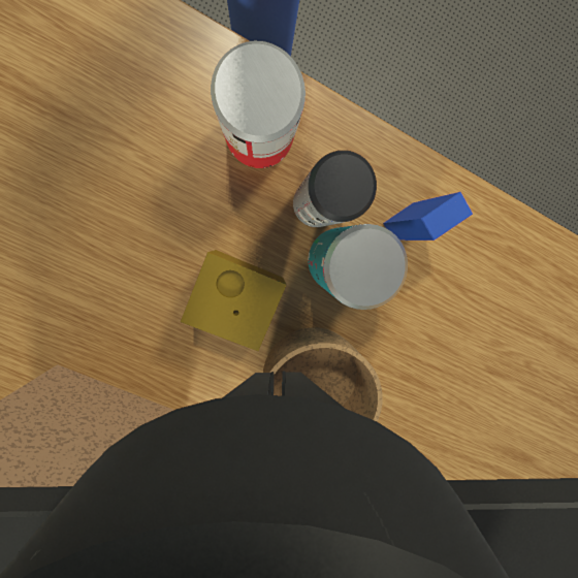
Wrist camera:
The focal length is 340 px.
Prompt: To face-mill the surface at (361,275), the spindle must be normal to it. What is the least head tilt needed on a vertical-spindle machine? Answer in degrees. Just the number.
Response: 0

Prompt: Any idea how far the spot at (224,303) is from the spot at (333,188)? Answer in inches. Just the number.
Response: 6.1

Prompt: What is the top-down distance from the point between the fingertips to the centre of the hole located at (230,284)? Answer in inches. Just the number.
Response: 1.4

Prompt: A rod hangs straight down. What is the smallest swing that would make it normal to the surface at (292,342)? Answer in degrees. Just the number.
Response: 88

